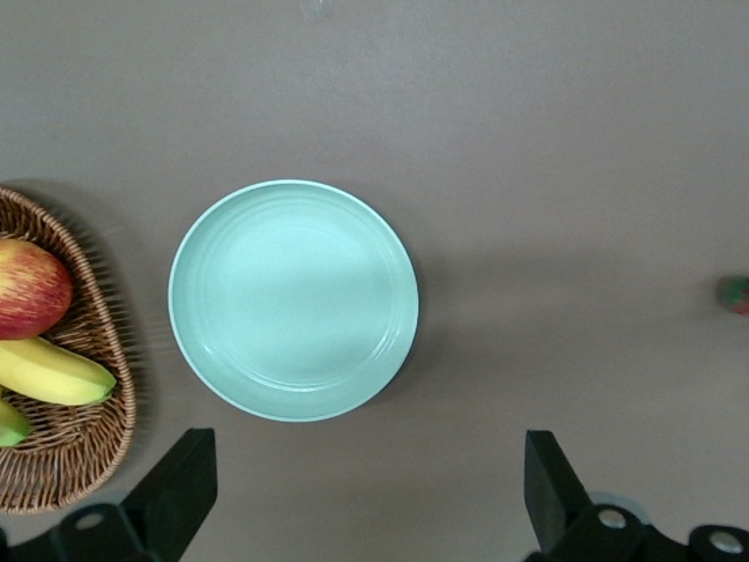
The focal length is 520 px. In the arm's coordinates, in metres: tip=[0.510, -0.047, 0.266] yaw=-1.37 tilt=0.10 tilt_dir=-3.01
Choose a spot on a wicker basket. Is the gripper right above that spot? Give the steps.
Wicker basket: at (97, 435)
Spot straight below the gripper: (394, 260)
Error right in the picture ≈ -0.257 m
Error up in the picture ≈ -0.147 m
Picture right, in the arm's axes = (cos(yaw), sin(yaw)) = (cos(-1.37), sin(-1.37)) = (0.199, -0.980)
Picture up, in the arm's axes = (-sin(yaw), cos(yaw)) = (0.980, 0.199)
Move = error right × picture right + error up × picture up = -0.257 × (0.199, -0.980) + (-0.147) × (0.980, 0.199) = (-0.195, 0.223) m
Goal = tip + move = (0.510, -0.047) + (-0.195, 0.223) = (0.315, 0.176) m
Distance to move = √((-0.195)² + 0.223²) = 0.296 m
Lined up (within 0.02 m)? 0.296 ≥ 0.02, so no
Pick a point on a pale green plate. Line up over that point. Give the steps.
Pale green plate: at (293, 299)
Spot straight below the gripper: (394, 260)
Error right in the picture ≈ -0.085 m
Error up in the picture ≈ -0.034 m
Picture right, in the arm's axes = (cos(yaw), sin(yaw)) = (cos(-1.37), sin(-1.37)) = (0.199, -0.980)
Picture up, in the arm's axes = (-sin(yaw), cos(yaw)) = (0.980, 0.199)
Move = error right × picture right + error up × picture up = -0.085 × (0.199, -0.980) + (-0.034) × (0.980, 0.199) = (-0.050, 0.077) m
Goal = tip + move = (0.510, -0.047) + (-0.050, 0.077) = (0.460, 0.030) m
Distance to move = √((-0.050)² + 0.077²) = 0.092 m
Lined up already (within 0.02 m)? 0.092 ≥ 0.02, so no
